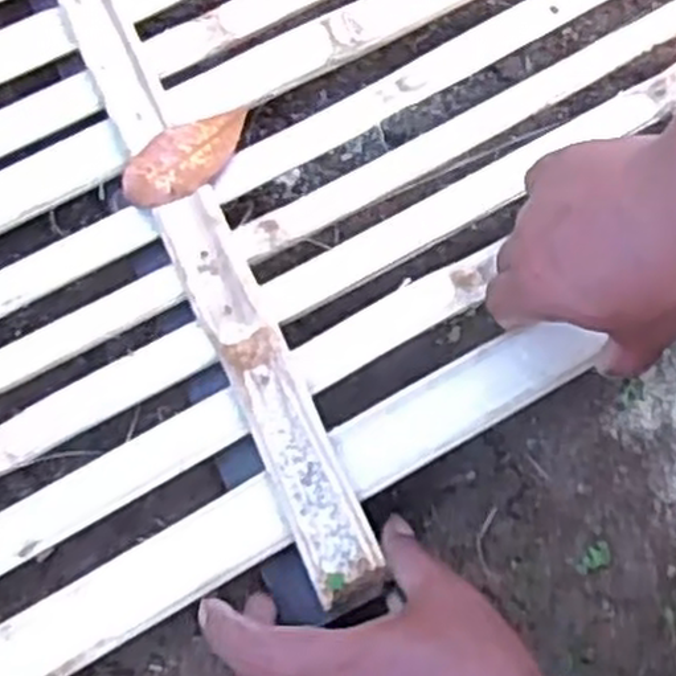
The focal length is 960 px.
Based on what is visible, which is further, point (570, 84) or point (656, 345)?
point (570, 84)

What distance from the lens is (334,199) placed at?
0.52 m

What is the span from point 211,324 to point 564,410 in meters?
0.20

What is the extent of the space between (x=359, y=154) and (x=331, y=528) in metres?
0.23

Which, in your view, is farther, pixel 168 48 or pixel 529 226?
pixel 168 48

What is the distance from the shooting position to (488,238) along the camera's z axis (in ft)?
1.66

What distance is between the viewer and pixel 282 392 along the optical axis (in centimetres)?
48.3

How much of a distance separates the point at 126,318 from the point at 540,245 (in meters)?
0.22

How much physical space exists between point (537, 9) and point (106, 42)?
0.820 feet

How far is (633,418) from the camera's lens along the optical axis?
0.53 metres

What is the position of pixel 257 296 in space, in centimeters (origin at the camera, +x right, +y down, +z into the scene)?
(-4.1, -2.2, 50.1)

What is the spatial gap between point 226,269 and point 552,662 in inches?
10.22

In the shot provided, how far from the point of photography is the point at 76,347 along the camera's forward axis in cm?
51.8

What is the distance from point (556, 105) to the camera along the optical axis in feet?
1.71

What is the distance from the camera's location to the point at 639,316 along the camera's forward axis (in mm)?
405

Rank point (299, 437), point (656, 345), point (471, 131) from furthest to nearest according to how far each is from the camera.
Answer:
point (471, 131) → point (299, 437) → point (656, 345)

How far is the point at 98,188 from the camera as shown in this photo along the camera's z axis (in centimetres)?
54.5

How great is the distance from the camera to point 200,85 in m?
0.54

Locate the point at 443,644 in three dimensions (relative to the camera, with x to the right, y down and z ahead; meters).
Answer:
(0.045, 0.127, 0.420)

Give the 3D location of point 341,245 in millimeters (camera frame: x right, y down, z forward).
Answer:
(2, -49, 511)

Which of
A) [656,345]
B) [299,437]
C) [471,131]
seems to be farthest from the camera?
[471,131]

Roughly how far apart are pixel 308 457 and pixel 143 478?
0.08 m

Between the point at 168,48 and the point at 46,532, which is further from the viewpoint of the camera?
the point at 168,48
